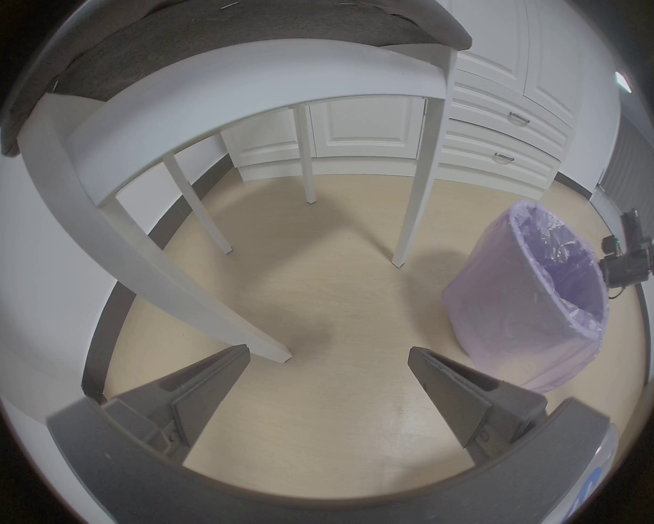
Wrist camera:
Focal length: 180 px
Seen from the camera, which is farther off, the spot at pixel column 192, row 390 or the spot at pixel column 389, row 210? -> spot at pixel column 389, row 210
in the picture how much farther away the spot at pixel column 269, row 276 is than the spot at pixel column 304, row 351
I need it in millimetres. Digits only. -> 114
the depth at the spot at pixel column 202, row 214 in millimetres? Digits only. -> 381
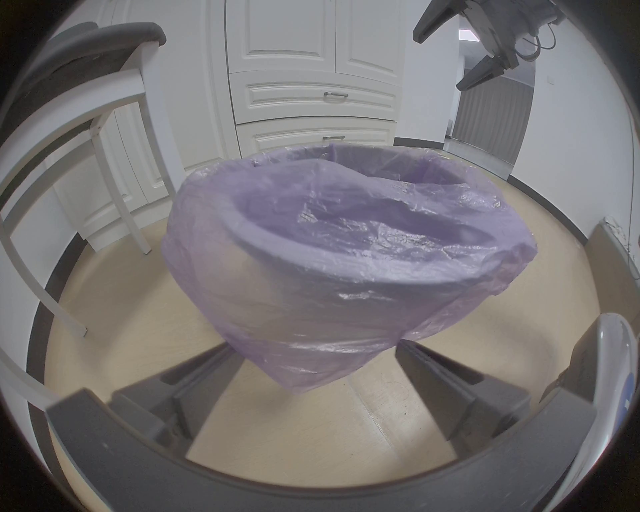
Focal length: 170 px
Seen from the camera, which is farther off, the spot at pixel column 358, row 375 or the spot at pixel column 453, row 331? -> spot at pixel column 453, row 331
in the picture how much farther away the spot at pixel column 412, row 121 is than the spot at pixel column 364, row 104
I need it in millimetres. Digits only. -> 737
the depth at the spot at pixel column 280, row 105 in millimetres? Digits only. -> 487
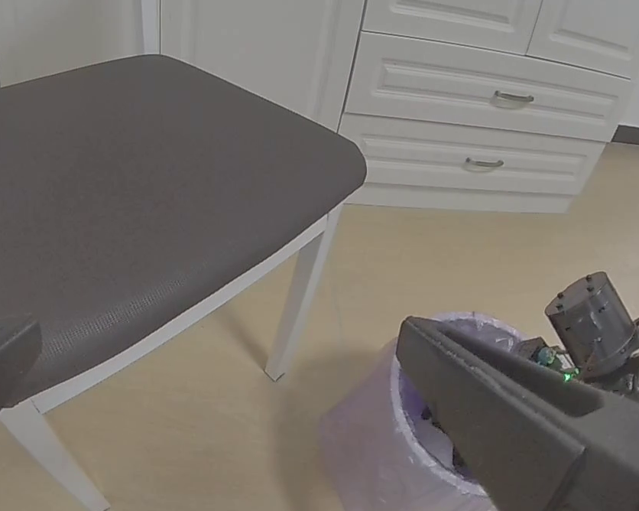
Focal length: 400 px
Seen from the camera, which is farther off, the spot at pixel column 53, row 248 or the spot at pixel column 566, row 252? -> spot at pixel column 566, row 252
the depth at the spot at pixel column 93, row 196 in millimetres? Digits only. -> 261
